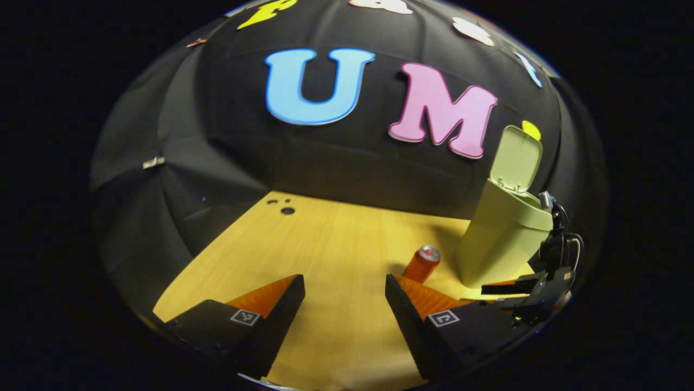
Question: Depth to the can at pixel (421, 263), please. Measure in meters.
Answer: 0.312

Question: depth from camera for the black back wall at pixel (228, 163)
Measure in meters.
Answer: 0.584

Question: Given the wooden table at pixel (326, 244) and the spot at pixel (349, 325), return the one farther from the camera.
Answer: wooden table at pixel (326, 244)

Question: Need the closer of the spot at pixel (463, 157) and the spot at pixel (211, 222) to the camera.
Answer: spot at pixel (463, 157)

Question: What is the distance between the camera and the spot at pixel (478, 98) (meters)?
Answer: 0.368

